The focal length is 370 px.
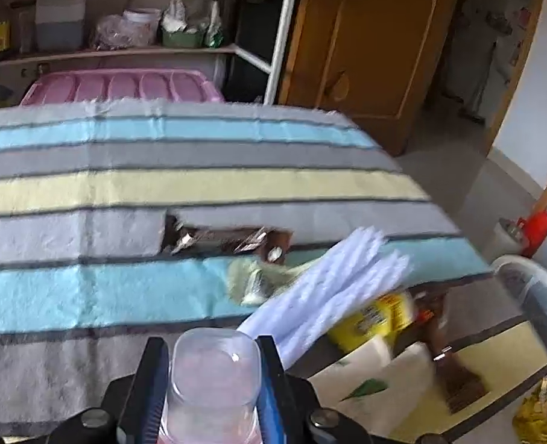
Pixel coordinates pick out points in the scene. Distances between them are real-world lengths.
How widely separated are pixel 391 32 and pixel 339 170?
3.996ft

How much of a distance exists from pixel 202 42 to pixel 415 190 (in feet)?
3.370

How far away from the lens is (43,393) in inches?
5.12

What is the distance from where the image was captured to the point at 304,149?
38.0 centimetres

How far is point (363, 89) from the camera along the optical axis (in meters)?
1.389

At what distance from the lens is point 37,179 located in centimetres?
24.6

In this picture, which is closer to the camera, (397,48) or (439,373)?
(439,373)

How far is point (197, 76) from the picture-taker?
1082 millimetres

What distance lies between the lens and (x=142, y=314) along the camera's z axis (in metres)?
0.181

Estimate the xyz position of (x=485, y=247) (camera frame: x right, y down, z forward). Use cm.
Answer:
(66.8, 6.5, 102.1)

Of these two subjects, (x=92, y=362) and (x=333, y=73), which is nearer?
(x=92, y=362)

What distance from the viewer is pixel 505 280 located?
42.0cm

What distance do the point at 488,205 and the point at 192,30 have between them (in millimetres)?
1595

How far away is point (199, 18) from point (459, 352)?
3.947ft

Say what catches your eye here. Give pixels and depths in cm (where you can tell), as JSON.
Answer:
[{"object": "clear plastic cup", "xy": [213, 398]}, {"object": "dark brown wrapper", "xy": [225, 241], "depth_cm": 22.7}, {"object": "white foam sleeve", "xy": [334, 296], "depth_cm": 18.0}]

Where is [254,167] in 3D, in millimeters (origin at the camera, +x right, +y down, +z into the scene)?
(-16, -48, 327)

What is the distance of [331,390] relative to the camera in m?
0.132

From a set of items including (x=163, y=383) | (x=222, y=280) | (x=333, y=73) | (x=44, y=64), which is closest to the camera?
(x=163, y=383)
